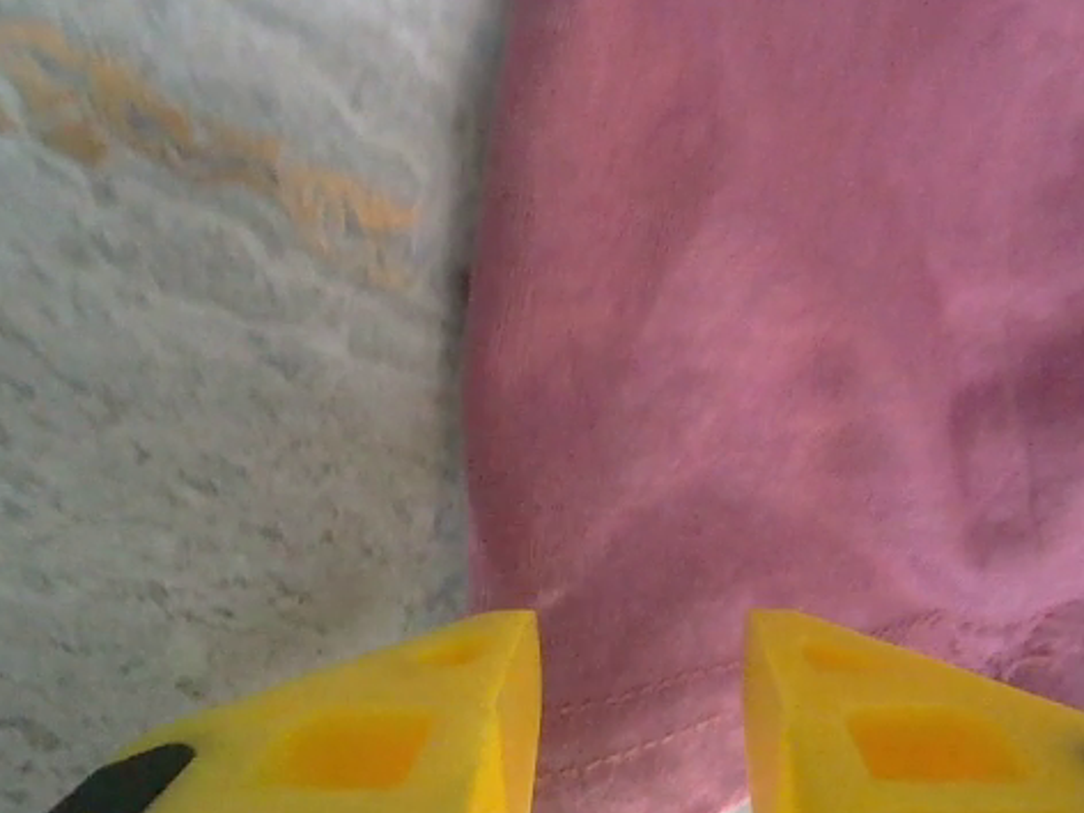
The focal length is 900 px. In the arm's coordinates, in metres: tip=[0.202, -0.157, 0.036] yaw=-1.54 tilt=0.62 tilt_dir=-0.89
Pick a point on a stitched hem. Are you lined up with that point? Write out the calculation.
Stitched hem: pixel (651, 722)
Spot straight below the gripper: (556, 593)
Offset right in the picture: about 0.013 m
Offset up in the picture: about -0.021 m
Picture right, in the arm's axes = (cos(yaw), sin(yaw)) = (cos(-1.54), sin(-1.54)) = (0.031, -1.000)
Picture up, in the arm's axes = (-sin(yaw), cos(yaw)) = (1.000, 0.031)
Move = offset right * picture right + offset up * picture up = 0.013 * (0.031, -1.000) + (-0.021) * (1.000, 0.031) = (-0.021, -0.014) m
Target = tip + move = (0.202, -0.157) + (-0.021, -0.014) = (0.181, -0.171) m
Distance to move = sqrt((-0.021)^2 + (-0.014)^2) = 0.025 m
Lined up (within 0.02 m)? 0.025 >= 0.02, so no
